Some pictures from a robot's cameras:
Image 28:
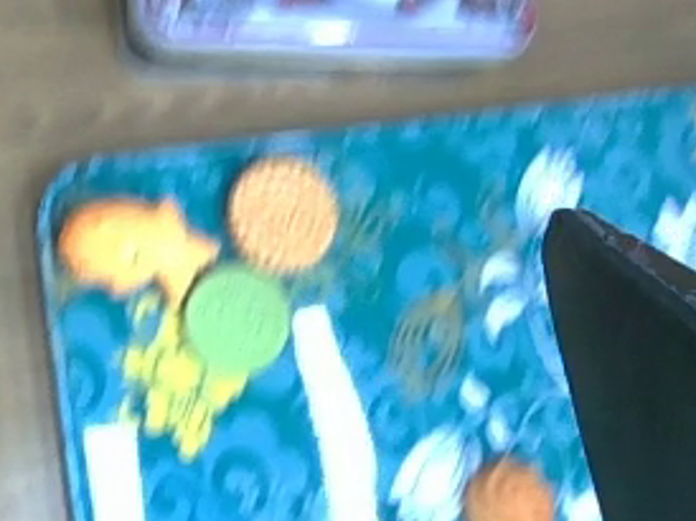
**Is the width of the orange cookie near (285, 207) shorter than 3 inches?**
Yes.

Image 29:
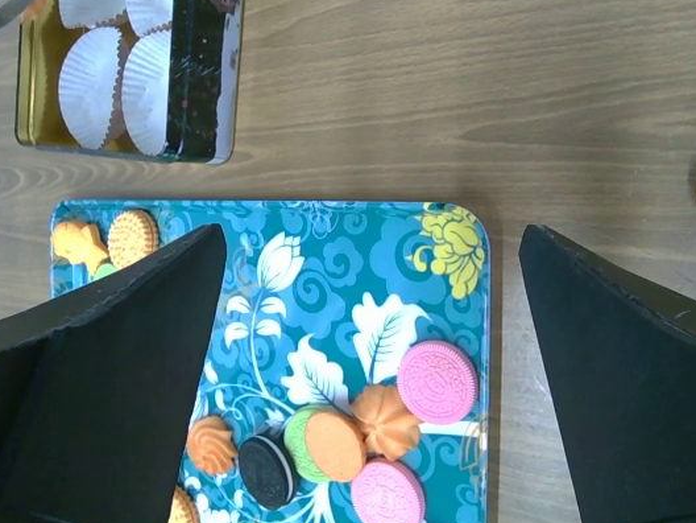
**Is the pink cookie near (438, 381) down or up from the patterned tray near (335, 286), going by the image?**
Down.

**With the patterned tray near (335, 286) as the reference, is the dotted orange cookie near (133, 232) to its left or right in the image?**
Left.

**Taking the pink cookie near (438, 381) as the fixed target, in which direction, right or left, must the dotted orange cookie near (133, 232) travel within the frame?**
Right.

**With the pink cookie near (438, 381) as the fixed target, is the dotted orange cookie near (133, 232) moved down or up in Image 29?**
Down.

